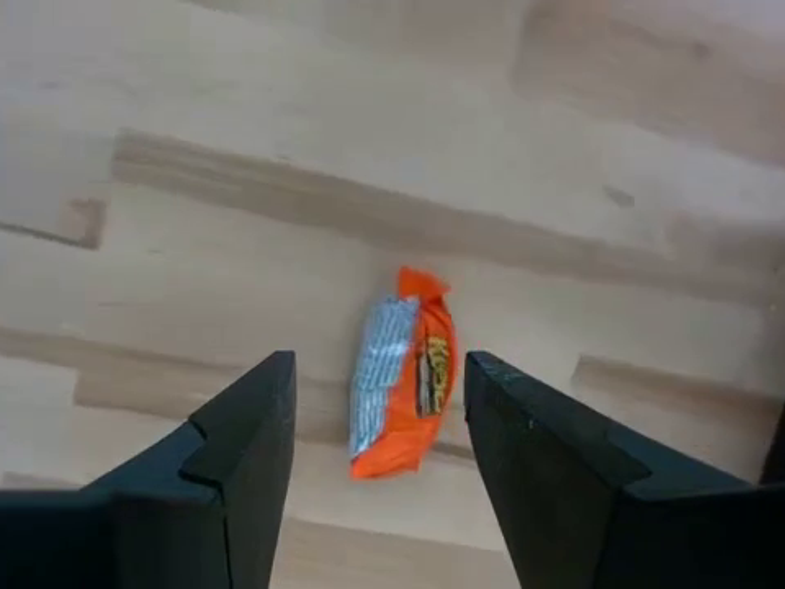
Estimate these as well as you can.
- How wide is the orange packet, so I know how far to open the claw?
- Approx. 1.4 inches
- From end to end, how long is the orange packet?
- Approx. 2.9 inches
- How far back from the lens is the orange packet?
- Approx. 7.3 inches
